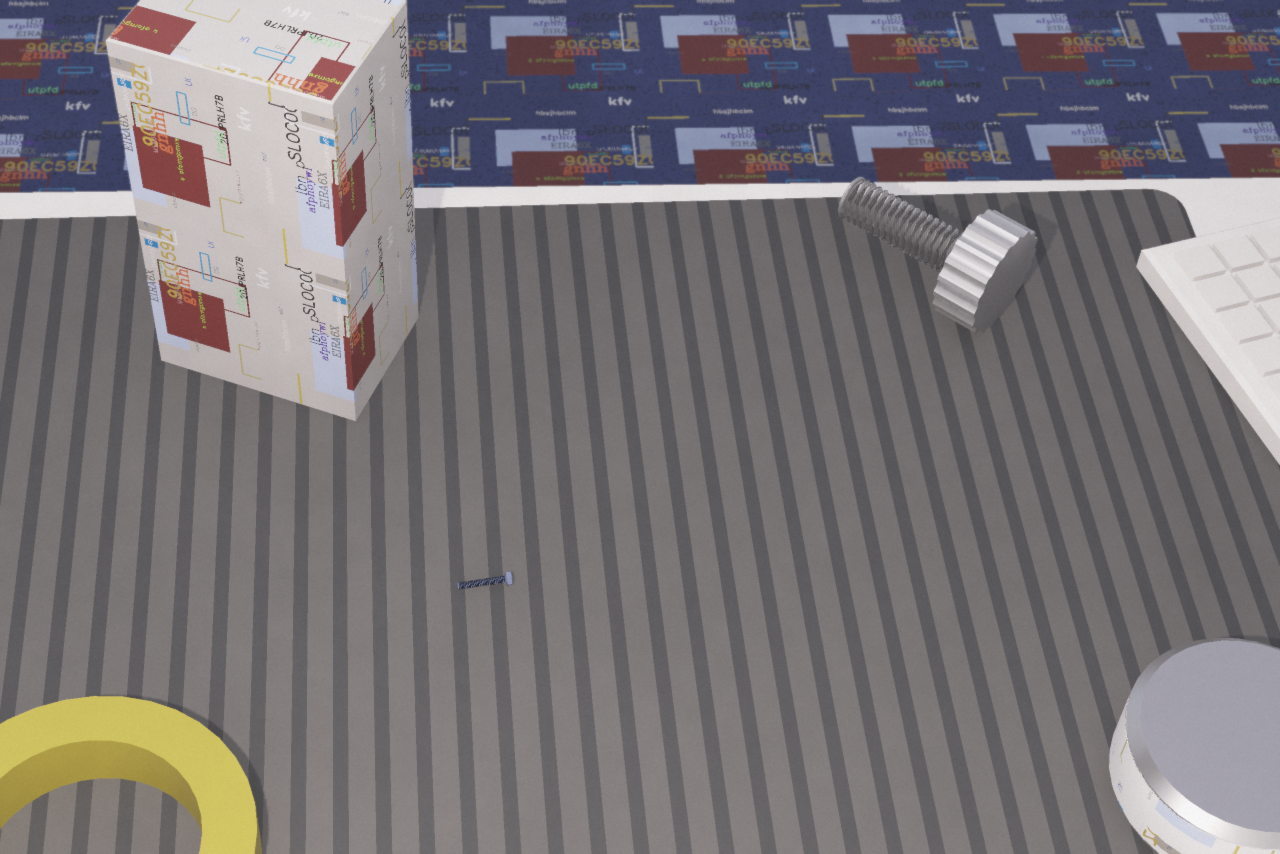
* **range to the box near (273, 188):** 75.1 centimetres
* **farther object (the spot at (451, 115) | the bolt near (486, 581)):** the spot at (451, 115)
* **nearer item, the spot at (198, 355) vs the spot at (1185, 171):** the spot at (198, 355)
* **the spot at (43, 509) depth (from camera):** 79.7 centimetres
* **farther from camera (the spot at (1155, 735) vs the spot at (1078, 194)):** the spot at (1078, 194)
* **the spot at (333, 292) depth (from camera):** 78.1 centimetres
